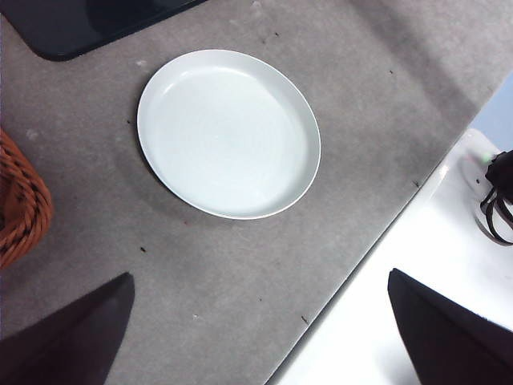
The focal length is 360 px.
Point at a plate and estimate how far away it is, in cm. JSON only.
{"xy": [228, 130], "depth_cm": 37.4}
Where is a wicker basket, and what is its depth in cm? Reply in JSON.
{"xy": [26, 200], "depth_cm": 23.5}
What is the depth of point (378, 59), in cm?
49.3
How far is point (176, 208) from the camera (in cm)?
33.2
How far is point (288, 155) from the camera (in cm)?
38.9
